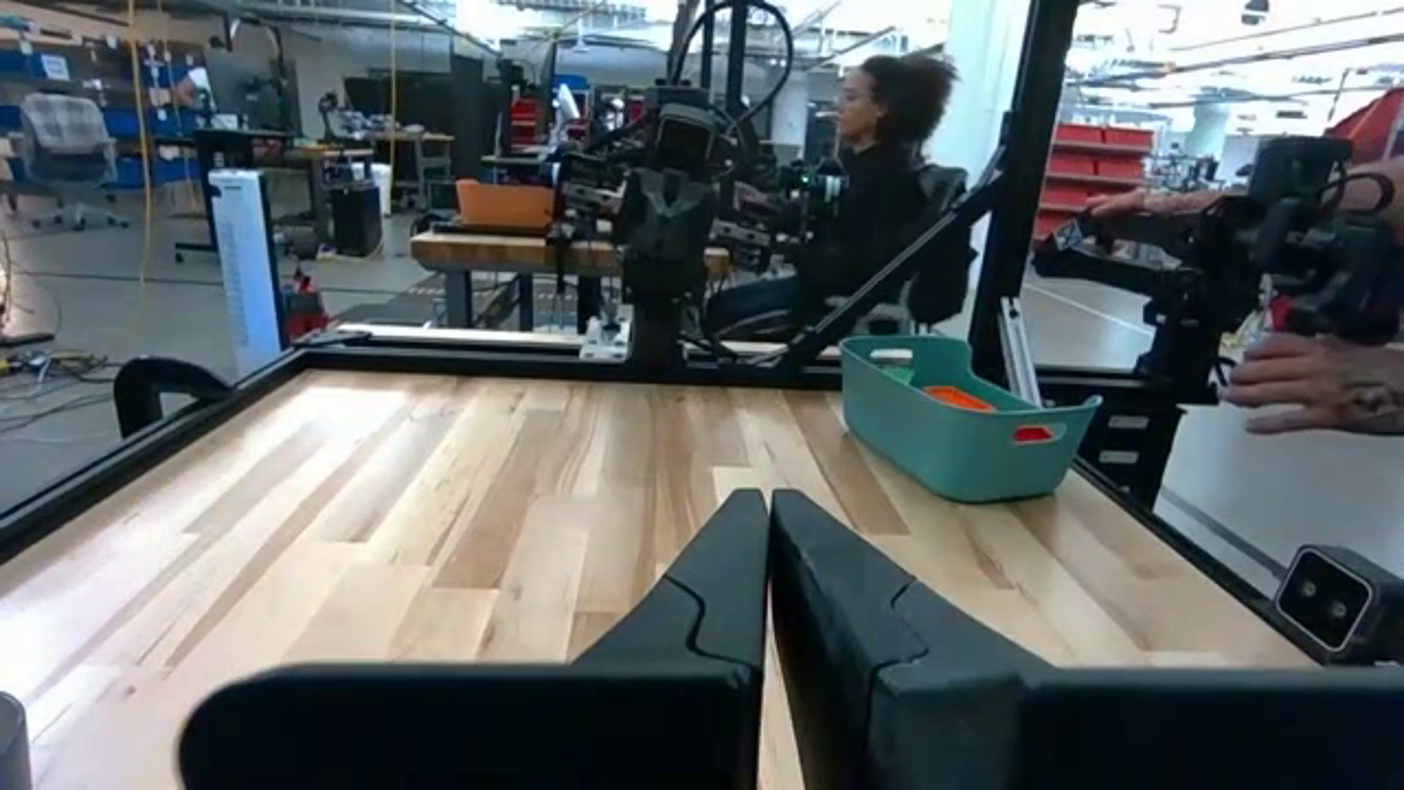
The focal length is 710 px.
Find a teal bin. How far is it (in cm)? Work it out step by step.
Location: (988, 457)
Opposite edges: (843, 372), (1067, 466)
Size in the image = sqrt((1067 - 843)**2 + (466 - 372)**2) = 243 px
Real size ~ 19.9 cm
Depth = focal length * real size / size in the image = 710 * 19.9 / 243 = 58.1 cm
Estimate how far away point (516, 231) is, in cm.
189.3
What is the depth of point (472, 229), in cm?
189.3
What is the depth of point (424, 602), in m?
0.39
